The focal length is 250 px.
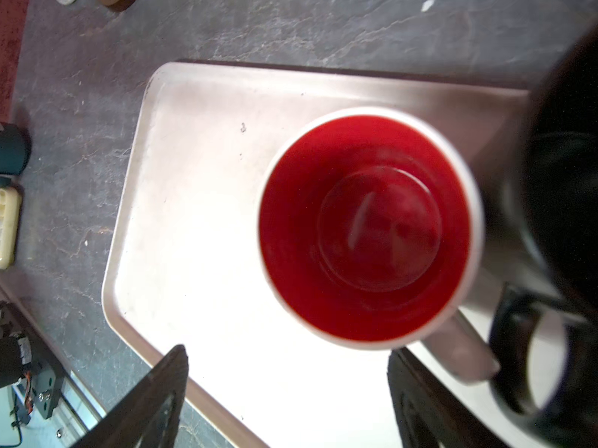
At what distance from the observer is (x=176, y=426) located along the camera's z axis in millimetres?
87

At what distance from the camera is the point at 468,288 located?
83 millimetres

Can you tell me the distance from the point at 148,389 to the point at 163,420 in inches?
0.70

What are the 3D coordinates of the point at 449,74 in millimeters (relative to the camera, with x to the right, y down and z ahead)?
(92, -86, 160)

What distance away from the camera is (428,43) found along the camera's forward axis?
0.539 feet

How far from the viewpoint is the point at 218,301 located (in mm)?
222

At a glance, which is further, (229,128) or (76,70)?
(76,70)

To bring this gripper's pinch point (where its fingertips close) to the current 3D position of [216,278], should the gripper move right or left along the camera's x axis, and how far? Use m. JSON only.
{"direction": "left", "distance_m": 0.069}

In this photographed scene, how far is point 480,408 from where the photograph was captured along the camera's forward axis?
0.482 feet

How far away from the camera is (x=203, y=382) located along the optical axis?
22.6 centimetres

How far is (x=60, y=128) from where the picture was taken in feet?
1.152

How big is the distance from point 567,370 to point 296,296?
86 millimetres

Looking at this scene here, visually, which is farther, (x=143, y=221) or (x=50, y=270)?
(x=50, y=270)

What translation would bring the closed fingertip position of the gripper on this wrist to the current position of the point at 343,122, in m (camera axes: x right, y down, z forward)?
(0.024, -0.089, 0.010)

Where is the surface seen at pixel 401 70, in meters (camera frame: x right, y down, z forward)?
(0.068, -0.096, 0.170)

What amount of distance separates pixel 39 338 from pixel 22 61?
0.446 metres

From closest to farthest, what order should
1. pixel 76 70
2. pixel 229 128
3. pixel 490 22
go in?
pixel 490 22 → pixel 229 128 → pixel 76 70

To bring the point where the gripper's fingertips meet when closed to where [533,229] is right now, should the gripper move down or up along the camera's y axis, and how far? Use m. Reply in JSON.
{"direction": "up", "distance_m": 0.048}

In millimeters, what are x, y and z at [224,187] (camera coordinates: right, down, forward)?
(-67, -31, 222)

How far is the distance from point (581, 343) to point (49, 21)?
658 mm

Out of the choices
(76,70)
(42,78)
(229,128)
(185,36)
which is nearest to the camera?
(229,128)

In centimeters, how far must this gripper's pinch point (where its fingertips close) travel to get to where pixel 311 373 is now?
10.6

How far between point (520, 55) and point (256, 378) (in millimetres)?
265

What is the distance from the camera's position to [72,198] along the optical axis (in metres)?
0.332

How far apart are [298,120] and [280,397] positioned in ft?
0.657

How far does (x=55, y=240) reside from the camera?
347 mm
